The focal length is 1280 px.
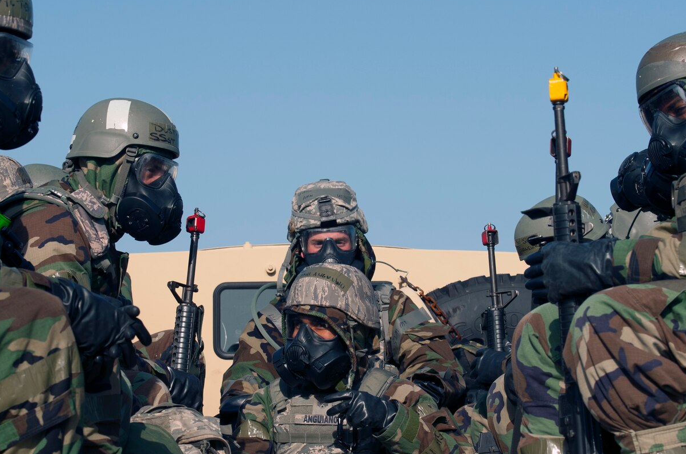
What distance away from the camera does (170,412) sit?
17.6ft

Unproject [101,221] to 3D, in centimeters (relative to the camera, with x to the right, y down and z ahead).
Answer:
(-112, -2, 596)

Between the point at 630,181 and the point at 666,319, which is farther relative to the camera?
the point at 630,181

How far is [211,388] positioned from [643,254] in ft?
17.8

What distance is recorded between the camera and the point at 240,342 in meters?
7.09

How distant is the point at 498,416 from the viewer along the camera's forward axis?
5773 millimetres

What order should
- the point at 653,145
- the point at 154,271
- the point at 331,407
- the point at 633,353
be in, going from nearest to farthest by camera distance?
the point at 633,353, the point at 653,145, the point at 331,407, the point at 154,271

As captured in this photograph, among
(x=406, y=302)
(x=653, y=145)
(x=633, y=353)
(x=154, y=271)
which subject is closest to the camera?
(x=633, y=353)

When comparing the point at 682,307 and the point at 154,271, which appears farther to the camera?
the point at 154,271

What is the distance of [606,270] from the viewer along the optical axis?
12.1ft

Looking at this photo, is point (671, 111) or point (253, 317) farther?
point (253, 317)

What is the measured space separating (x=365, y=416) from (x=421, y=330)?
1309 mm

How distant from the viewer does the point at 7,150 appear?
4311mm

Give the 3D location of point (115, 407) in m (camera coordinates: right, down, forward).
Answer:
(-0.73, 0.58, 4.09)

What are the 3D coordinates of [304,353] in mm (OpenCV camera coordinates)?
(-185, 605, 6099)

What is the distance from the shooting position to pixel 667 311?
134 inches

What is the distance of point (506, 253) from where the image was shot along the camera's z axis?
368 inches

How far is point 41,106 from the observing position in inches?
172

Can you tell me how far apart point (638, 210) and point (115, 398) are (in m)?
3.94

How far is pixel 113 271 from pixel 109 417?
2079 mm

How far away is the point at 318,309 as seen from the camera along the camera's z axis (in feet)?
20.5

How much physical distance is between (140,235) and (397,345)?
153 centimetres

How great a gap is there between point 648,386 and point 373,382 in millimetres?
2878
